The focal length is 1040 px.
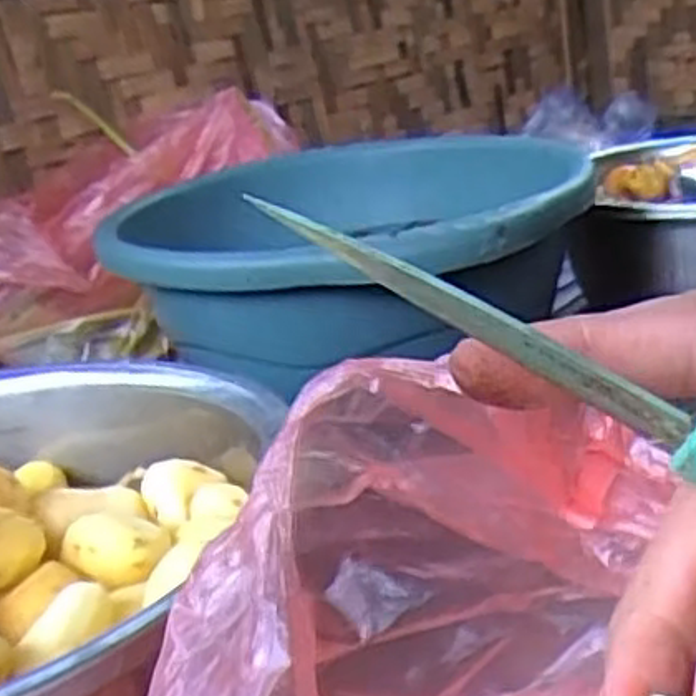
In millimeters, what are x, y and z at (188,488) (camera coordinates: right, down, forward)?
(-70, 62, 461)

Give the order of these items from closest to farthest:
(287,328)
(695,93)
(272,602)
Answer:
(272,602)
(287,328)
(695,93)

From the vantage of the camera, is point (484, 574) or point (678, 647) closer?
point (678, 647)

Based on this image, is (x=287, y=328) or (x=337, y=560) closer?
(x=337, y=560)

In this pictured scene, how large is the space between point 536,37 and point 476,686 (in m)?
1.344

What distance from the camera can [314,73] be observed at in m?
1.190

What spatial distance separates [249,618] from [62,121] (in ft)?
2.595

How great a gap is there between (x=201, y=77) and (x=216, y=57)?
1.20 inches

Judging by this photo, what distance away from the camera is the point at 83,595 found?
0.363 meters

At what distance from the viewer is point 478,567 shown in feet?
0.923

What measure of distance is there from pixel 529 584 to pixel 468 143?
64.3 centimetres

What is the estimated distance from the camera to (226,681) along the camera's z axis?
0.219 metres

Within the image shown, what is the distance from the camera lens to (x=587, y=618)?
297 millimetres

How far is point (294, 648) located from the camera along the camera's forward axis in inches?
8.59

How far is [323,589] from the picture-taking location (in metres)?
0.273

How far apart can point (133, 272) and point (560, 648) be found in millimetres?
430

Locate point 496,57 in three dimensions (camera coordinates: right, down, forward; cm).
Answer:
(20.7, -40.5, 144.9)

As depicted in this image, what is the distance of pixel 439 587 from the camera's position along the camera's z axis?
0.279 m

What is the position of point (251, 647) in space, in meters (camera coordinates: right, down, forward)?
(-0.021, 0.064, 0.223)

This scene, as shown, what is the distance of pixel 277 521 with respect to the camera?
23.7 centimetres

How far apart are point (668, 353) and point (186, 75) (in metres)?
0.944

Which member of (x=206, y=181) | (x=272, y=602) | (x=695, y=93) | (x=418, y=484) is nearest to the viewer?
(x=272, y=602)
